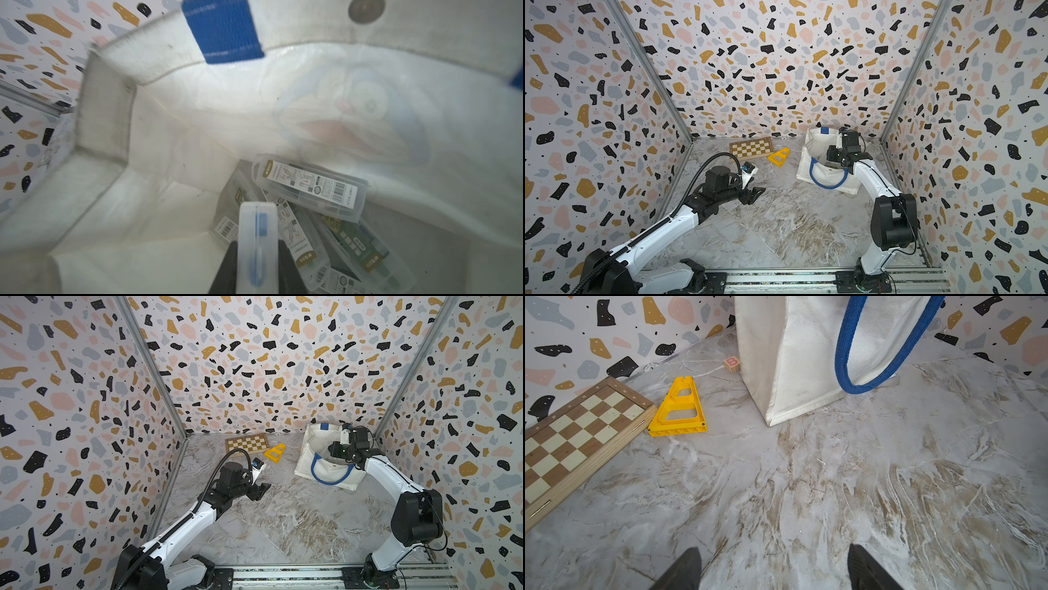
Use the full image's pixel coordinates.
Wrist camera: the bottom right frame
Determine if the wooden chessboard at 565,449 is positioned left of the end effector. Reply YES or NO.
YES
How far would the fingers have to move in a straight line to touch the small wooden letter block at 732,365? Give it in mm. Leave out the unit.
402
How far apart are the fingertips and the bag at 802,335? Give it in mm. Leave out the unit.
242
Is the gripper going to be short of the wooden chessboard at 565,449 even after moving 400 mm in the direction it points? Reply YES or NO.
NO
